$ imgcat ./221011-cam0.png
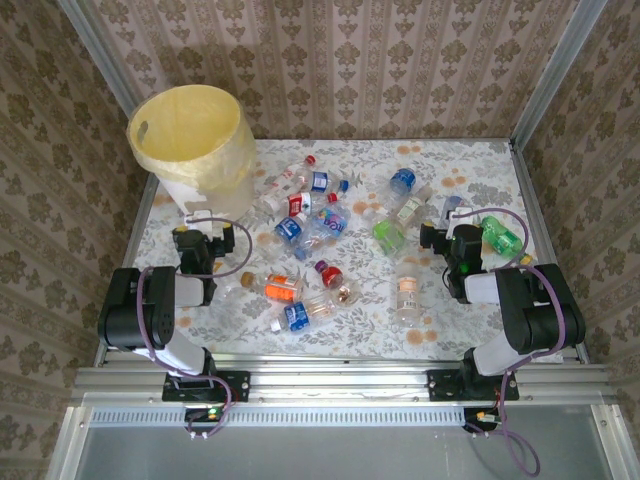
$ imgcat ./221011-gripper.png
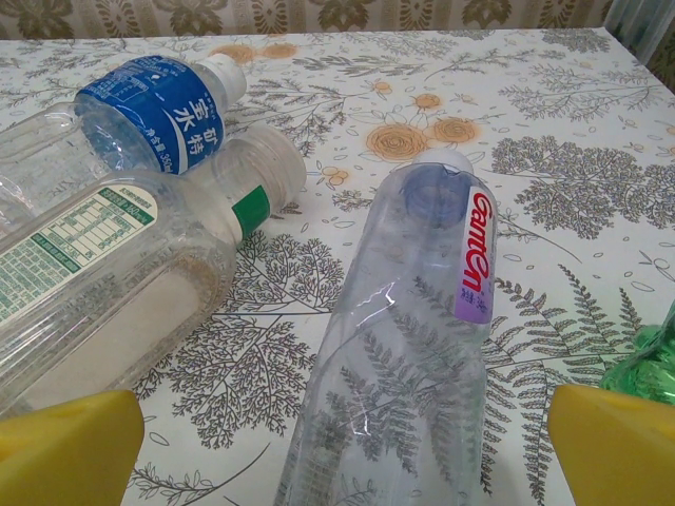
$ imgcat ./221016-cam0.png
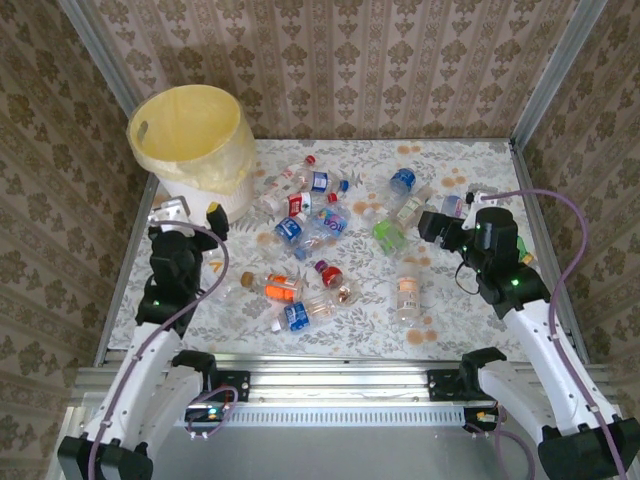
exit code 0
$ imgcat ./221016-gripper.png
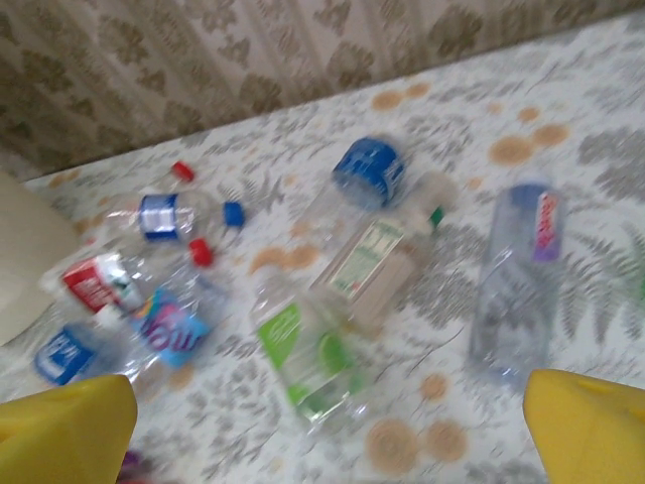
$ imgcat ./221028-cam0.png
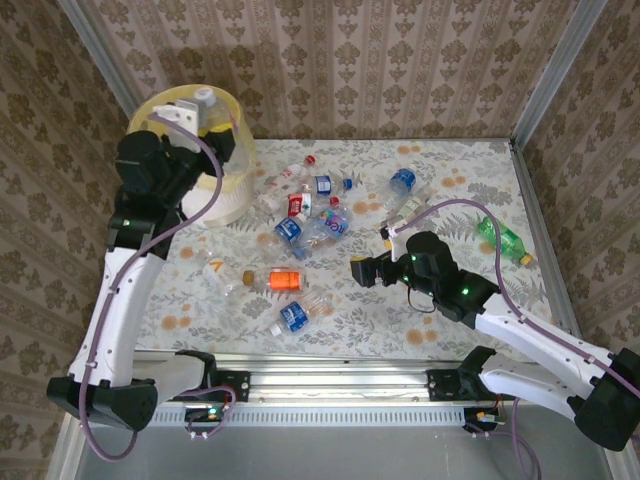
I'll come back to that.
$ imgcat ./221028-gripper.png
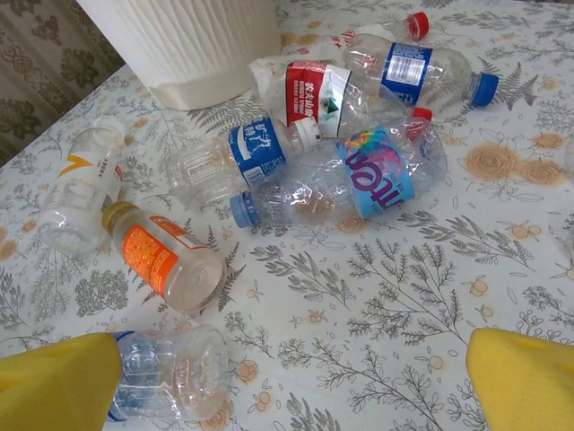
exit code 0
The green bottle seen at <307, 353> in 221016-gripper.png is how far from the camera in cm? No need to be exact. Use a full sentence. The camera's distance to the green bottle seen at <307, 353> in 221016-gripper.png comes out to 30 centimeters.
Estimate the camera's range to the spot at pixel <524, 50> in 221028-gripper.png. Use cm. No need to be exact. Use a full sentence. The spot at pixel <524, 50> in 221028-gripper.png appears at a camera distance of 40 centimeters.
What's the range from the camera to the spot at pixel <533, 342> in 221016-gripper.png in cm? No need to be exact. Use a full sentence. The camera is separated from the spot at pixel <533, 342> in 221016-gripper.png by 30 centimeters.
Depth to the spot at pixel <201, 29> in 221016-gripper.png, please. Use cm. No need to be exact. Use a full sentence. The range from the camera to the spot at pixel <201, 29> in 221016-gripper.png is 51 centimeters.
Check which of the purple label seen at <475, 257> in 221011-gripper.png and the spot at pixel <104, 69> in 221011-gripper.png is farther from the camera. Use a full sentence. Out of the purple label seen at <475, 257> in 221011-gripper.png and the spot at pixel <104, 69> in 221011-gripper.png, the one further from the camera is the spot at pixel <104, 69> in 221011-gripper.png.
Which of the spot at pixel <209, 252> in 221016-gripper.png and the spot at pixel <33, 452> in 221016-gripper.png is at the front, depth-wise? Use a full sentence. Of the spot at pixel <209, 252> in 221016-gripper.png and the spot at pixel <33, 452> in 221016-gripper.png, the shallower in depth is the spot at pixel <33, 452> in 221016-gripper.png.
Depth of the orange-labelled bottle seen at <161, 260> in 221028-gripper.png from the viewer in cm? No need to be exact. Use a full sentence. Relative to the camera, the orange-labelled bottle seen at <161, 260> in 221028-gripper.png sits at a depth of 29 centimeters.
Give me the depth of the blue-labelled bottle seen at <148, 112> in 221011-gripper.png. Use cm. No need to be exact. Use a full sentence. Relative to the camera, the blue-labelled bottle seen at <148, 112> in 221011-gripper.png sits at a depth of 20 centimeters.
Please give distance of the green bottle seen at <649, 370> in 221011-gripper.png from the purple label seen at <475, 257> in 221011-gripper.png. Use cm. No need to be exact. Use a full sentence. The distance separating the green bottle seen at <649, 370> in 221011-gripper.png and the purple label seen at <475, 257> in 221011-gripper.png is roughly 7 centimeters.
